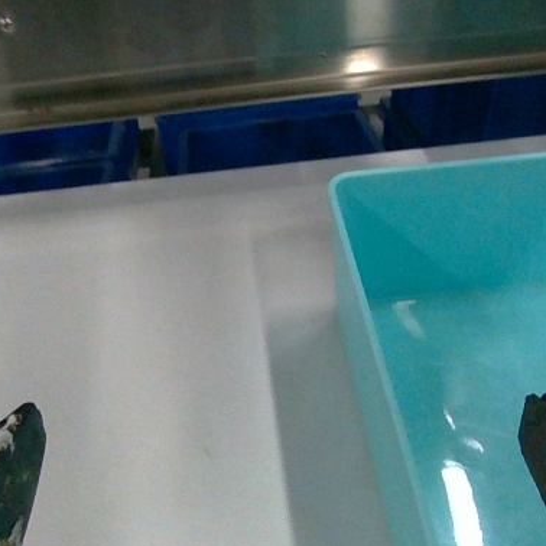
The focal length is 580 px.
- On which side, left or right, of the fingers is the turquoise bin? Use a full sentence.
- Aligning the TCP with the turquoise bin requires a shift to the right.
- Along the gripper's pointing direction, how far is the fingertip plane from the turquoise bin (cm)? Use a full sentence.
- Measured along the approach axis, the fingertips are short of the turquoise bin by 25.1 cm.
